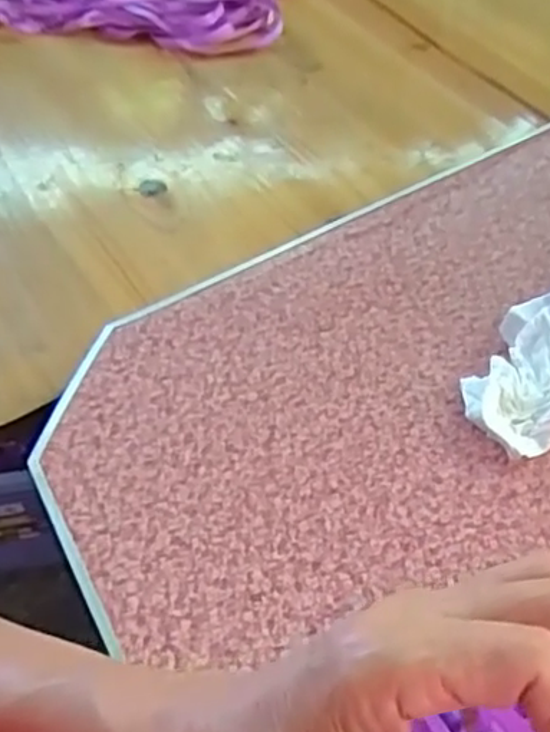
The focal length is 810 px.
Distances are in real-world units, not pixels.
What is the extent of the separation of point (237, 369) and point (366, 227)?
0.441ft

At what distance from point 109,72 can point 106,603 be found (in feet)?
1.906

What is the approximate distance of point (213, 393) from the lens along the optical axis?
46.5cm

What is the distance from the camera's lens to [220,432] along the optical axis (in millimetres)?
448

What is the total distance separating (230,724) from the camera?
236 mm

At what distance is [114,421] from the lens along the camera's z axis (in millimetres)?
463

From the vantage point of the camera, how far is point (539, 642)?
7.94 inches

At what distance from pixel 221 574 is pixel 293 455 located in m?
0.071

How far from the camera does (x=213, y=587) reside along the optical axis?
391 millimetres

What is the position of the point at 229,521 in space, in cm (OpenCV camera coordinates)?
(-2.0, 7.6, 41.2)

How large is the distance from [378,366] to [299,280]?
0.086m

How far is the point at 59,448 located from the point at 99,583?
0.283 ft

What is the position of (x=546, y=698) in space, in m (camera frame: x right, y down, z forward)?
(0.068, 0.083, 0.196)

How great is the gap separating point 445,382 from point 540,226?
0.143 m

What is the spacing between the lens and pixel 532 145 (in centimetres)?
55.4

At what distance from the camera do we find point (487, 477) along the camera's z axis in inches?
15.79

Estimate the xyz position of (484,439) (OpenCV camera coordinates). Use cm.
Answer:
(11.0, 3.9, 41.3)

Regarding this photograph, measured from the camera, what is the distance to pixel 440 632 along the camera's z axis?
0.214 meters
